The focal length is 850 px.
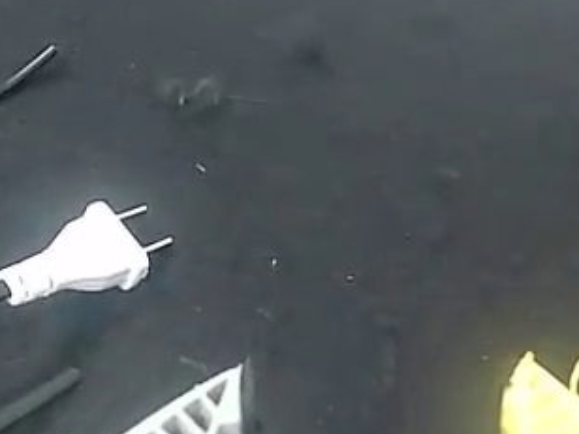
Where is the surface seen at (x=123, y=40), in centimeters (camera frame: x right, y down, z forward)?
(-6.3, -6.6, 33.1)

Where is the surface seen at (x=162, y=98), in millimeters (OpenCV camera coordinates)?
(-45, -42, 309)

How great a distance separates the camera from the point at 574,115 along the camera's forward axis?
0.32m

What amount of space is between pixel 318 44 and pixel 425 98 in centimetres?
5.0

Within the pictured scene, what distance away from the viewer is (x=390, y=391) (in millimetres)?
229

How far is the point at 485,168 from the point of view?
11.59 inches

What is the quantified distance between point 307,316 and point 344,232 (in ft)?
0.12

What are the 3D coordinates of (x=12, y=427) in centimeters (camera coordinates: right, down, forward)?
(-6.9, 5.3, 21.6)

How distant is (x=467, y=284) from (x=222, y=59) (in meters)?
0.13

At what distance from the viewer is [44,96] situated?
0.31 metres

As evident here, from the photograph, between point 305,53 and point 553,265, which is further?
point 305,53

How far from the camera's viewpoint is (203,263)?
0.26 m

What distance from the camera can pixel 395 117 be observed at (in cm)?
31.0

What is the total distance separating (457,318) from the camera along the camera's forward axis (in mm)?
248

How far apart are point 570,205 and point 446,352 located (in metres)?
0.08

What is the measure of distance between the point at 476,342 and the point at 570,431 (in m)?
0.14

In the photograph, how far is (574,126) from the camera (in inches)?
12.30

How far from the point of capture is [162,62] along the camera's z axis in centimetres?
32.3

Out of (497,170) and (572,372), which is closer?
(572,372)

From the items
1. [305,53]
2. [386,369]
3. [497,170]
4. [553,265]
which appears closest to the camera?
[386,369]

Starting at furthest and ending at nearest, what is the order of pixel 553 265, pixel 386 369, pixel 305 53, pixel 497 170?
pixel 305 53 → pixel 497 170 → pixel 553 265 → pixel 386 369

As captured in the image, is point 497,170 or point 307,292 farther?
point 497,170

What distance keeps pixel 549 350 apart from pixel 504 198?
62mm
